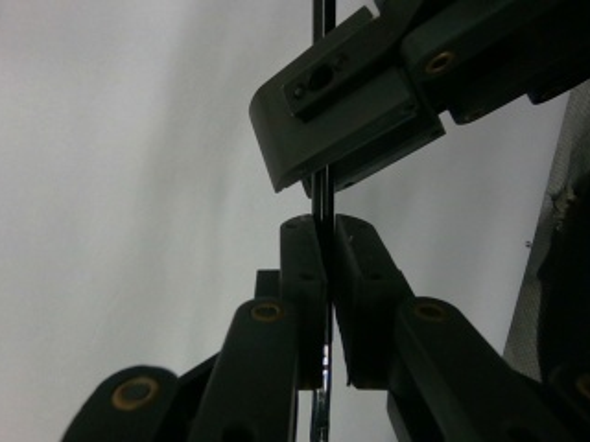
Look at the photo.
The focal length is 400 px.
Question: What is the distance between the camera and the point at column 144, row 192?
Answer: 184mm

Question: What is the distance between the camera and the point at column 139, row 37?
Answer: 177mm

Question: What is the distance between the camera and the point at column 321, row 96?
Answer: 82mm

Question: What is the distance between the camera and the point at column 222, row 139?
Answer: 183mm

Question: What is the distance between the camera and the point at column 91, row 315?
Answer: 187mm

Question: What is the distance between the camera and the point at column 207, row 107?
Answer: 182mm

